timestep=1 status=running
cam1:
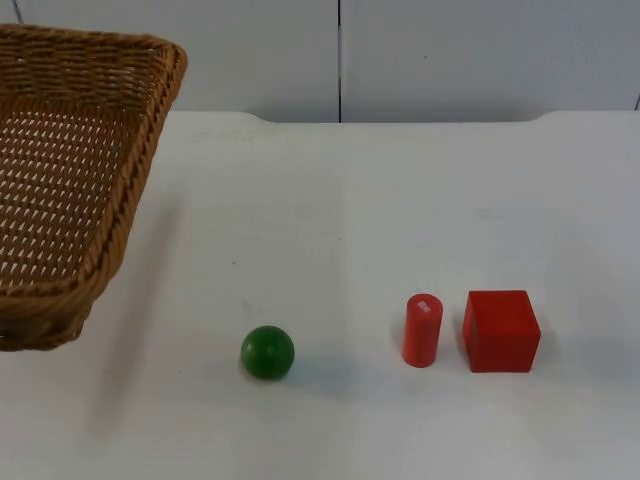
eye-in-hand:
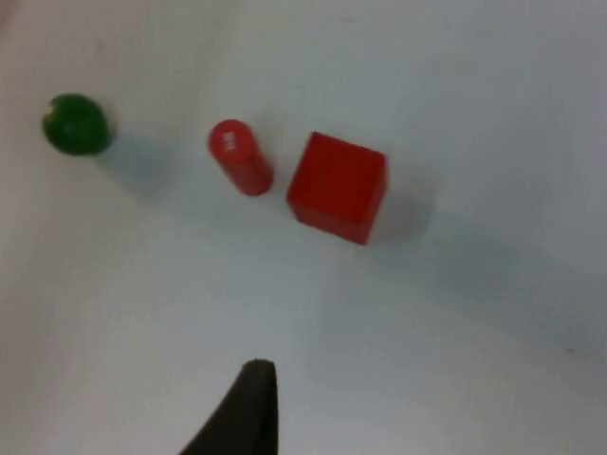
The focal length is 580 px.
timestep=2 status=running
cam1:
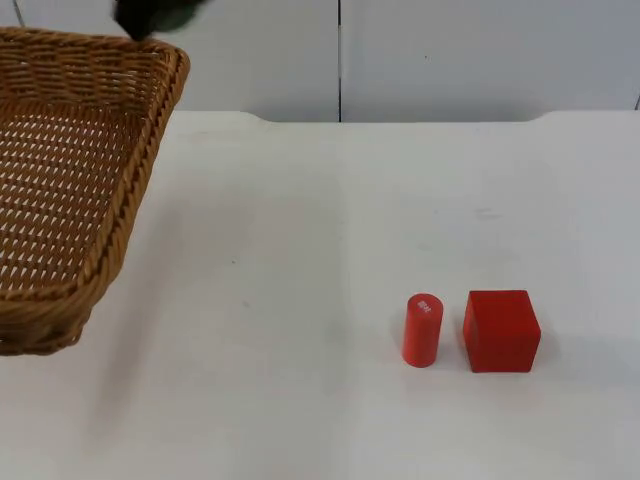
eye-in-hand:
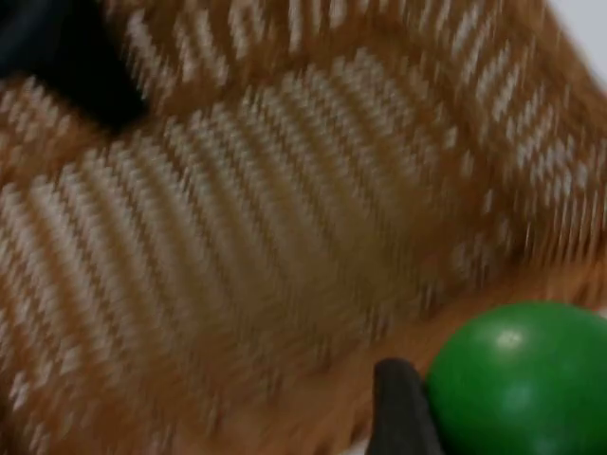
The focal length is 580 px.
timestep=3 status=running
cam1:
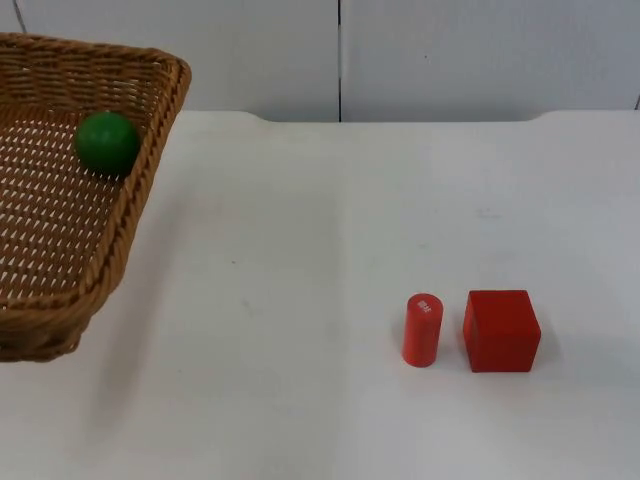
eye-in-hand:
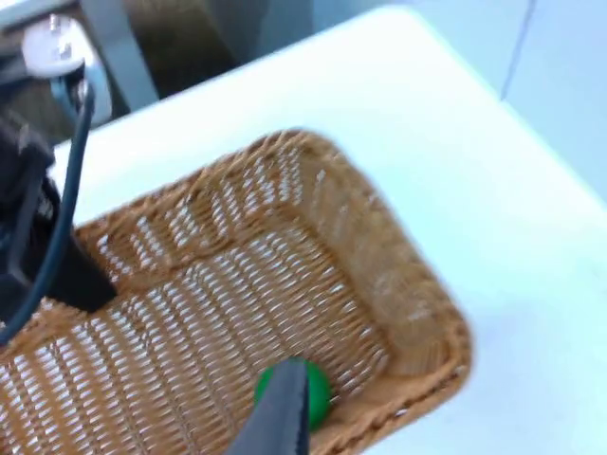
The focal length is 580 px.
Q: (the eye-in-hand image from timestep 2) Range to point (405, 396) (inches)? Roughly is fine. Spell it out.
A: Four inches
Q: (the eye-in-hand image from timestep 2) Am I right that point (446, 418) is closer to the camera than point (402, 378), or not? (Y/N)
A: N
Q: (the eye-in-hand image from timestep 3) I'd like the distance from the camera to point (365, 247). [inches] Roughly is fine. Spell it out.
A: Twenty inches
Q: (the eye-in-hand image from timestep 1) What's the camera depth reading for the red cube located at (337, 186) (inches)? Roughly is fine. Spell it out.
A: Thirteen inches
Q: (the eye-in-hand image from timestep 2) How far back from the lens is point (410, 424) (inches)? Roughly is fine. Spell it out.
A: Three inches
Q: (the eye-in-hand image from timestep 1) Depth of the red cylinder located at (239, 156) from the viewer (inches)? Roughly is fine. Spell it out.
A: Thirteen inches
